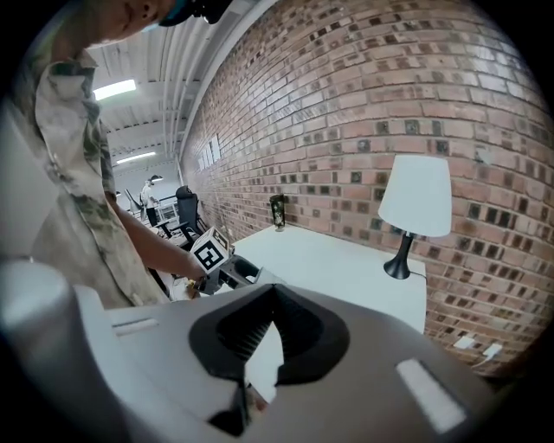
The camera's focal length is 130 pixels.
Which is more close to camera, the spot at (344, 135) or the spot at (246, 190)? The spot at (344, 135).
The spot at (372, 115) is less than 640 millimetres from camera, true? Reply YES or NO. YES.
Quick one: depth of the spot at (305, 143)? 565 millimetres.
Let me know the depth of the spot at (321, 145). 515 millimetres.
